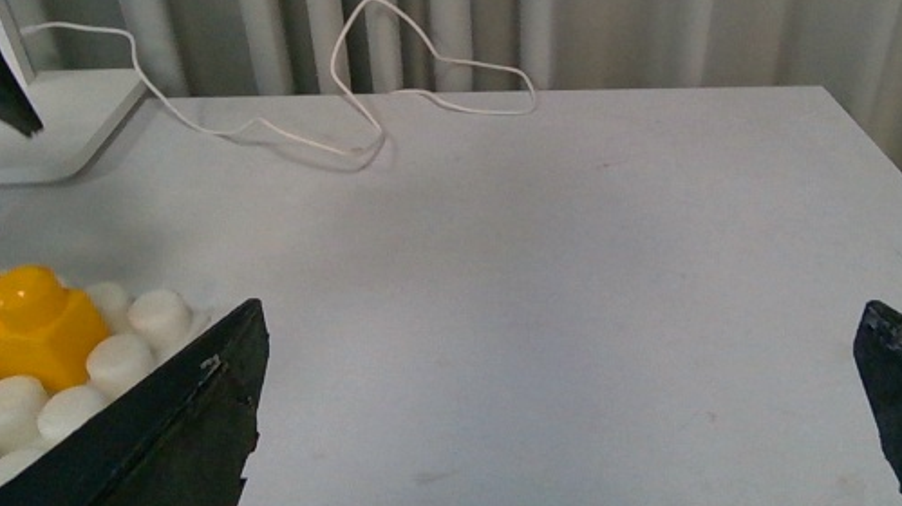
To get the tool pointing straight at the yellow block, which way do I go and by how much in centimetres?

20.9 centimeters to the left / 14.2 centimeters down.

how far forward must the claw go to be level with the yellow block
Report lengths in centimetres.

14.8 centimeters.

